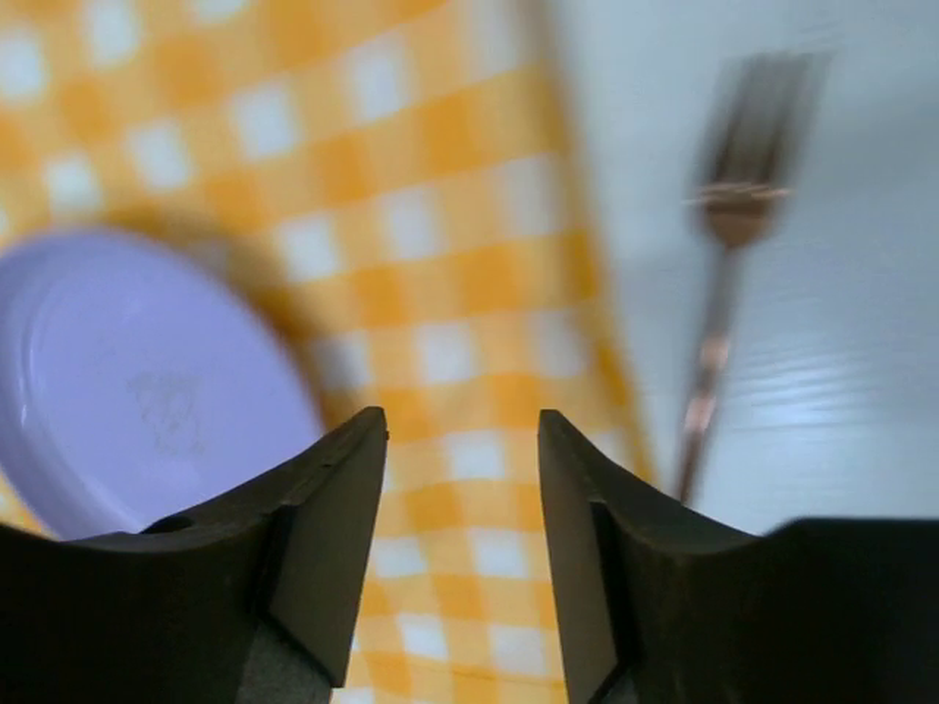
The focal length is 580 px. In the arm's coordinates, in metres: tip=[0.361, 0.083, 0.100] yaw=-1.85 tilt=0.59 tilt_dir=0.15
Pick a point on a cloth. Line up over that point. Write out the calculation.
Cloth: pixel (357, 157)
Spot straight below the gripper: (518, 338)
Gap right in the picture ≈ -0.063 m
Gap up in the picture ≈ 0.063 m
Picture right, in the arm's axes = (cos(yaw), sin(yaw)) = (cos(-1.85), sin(-1.85)) = (-0.276, -0.961)
Picture up, in the arm's axes = (-sin(yaw), cos(yaw)) = (0.961, -0.276)
Move = gap right × picture right + gap up × picture up = -0.063 × (-0.276, -0.961) + 0.063 × (0.961, -0.276) = (0.078, 0.043) m
New position = tip + move = (0.361, 0.083) + (0.078, 0.043) = (0.439, 0.126) m
Length of the move = √(0.078² + 0.043²) = 0.089 m
Lined up already (within 0.02 m)? 0.089 ≥ 0.02, so no
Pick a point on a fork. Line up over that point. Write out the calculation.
Fork: pixel (754, 143)
Spot straight below the gripper: (518, 338)
Gap right in the picture ≈ 0.073 m
Gap up in the picture ≈ 0.069 m
Picture right, in the arm's axes = (cos(yaw), sin(yaw)) = (cos(-1.85), sin(-1.85)) = (-0.276, -0.961)
Picture up, in the arm's axes = (-sin(yaw), cos(yaw)) = (0.961, -0.276)
Move = gap right × picture right + gap up × picture up = 0.073 × (-0.276, -0.961) + 0.069 × (0.961, -0.276) = (0.046, -0.089) m
New position = tip + move = (0.361, 0.083) + (0.046, -0.089) = (0.407, -0.006) m
Length of the move = √(0.046² + (-0.089)²) = 0.100 m
Lined up already (within 0.02 m)? 0.100 ≥ 0.02, so no
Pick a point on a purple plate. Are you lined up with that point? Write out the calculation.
Purple plate: pixel (151, 395)
Spot straight below the gripper: (518, 338)
Gap right in the picture ≈ -0.183 m
Gap up in the picture ≈ -0.047 m
Picture right, in the arm's axes = (cos(yaw), sin(yaw)) = (cos(-1.85), sin(-1.85)) = (-0.276, -0.961)
Picture up, in the arm's axes = (-sin(yaw), cos(yaw)) = (0.961, -0.276)
Move = gap right × picture right + gap up × picture up = -0.183 × (-0.276, -0.961) + (-0.047) × (0.961, -0.276) = (0.005, 0.189) m
New position = tip + move = (0.361, 0.083) + (0.005, 0.189) = (0.366, 0.272) m
Length of the move = √(0.005² + 0.189²) = 0.189 m
Lined up (within 0.02 m)? 0.189 ≥ 0.02, so no
